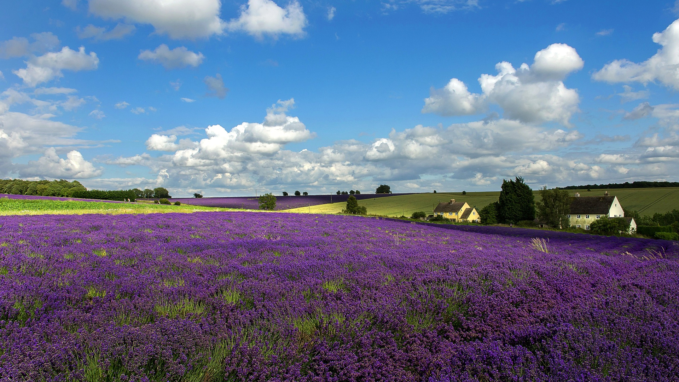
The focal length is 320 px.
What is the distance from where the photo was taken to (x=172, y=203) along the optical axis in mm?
57219

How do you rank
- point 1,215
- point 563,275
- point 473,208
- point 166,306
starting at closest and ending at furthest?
point 166,306
point 563,275
point 1,215
point 473,208

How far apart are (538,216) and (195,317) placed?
74.1 m

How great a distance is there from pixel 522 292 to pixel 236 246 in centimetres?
506

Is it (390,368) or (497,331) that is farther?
(497,331)

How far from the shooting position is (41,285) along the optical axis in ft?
11.2

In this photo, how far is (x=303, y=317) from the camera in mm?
3094

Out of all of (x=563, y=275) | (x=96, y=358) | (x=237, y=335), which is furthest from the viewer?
(x=563, y=275)

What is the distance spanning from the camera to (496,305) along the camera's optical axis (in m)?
3.82

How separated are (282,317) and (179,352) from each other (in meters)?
0.91

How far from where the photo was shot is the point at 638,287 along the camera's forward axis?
4.95 metres

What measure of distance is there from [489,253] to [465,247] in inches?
51.7

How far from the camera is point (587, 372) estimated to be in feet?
8.21

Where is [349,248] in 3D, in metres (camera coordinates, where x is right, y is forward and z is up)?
(0.22, 6.86, -1.22)

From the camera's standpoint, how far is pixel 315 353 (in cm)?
272

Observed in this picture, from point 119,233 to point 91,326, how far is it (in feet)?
20.1

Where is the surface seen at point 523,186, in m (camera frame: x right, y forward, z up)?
(37.78, 65.88, 0.91)

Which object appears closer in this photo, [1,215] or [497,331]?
[497,331]

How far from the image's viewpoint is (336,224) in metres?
14.6

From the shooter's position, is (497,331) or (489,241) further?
(489,241)

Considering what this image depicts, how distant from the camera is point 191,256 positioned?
5.38 m

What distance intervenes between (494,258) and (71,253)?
761cm

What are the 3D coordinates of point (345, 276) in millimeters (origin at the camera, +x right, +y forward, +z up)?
(80, 4391, -1171)
